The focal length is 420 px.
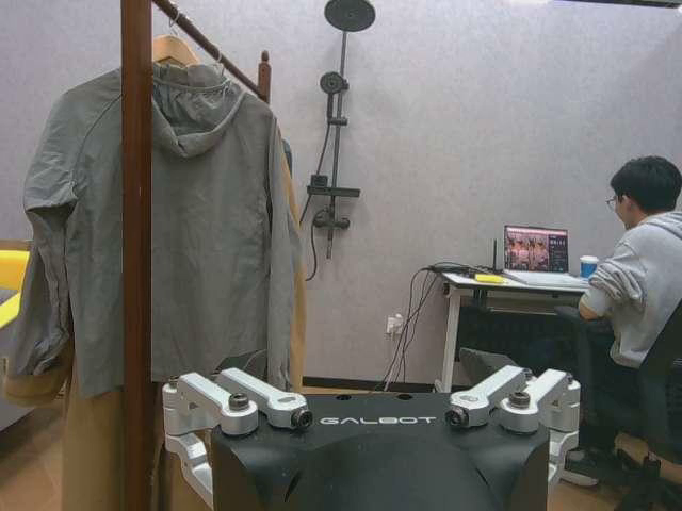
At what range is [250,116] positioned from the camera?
31.58 inches

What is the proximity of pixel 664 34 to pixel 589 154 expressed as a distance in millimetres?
712

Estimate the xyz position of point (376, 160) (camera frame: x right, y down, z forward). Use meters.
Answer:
(0.181, -0.549, 2.271)

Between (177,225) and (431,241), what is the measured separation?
5.648 ft

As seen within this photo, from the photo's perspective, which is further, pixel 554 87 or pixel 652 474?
pixel 554 87

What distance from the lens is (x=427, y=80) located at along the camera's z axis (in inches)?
87.48

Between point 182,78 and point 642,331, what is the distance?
1479 mm

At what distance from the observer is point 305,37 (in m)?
2.194

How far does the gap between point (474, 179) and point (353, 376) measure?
4.263ft

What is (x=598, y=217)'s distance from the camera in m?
2.313

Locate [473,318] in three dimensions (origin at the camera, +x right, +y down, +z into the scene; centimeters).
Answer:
(67.2, 29.7, 216.3)

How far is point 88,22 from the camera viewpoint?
2.208 m

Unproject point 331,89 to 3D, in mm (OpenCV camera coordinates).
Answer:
(-56, -845, 2057)

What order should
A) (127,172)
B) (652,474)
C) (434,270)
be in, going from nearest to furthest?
1. (127,172)
2. (652,474)
3. (434,270)

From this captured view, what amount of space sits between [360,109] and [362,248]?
75.0 cm

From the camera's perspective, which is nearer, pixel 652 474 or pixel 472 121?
pixel 652 474

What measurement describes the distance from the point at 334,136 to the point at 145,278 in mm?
1659

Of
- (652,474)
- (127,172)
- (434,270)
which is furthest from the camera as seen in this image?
(434,270)

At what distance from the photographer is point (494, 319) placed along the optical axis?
7.099 ft

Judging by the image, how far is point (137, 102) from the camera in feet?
2.401

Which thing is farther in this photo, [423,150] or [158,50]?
[423,150]

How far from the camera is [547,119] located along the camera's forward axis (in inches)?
88.52

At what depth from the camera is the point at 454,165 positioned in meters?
2.276
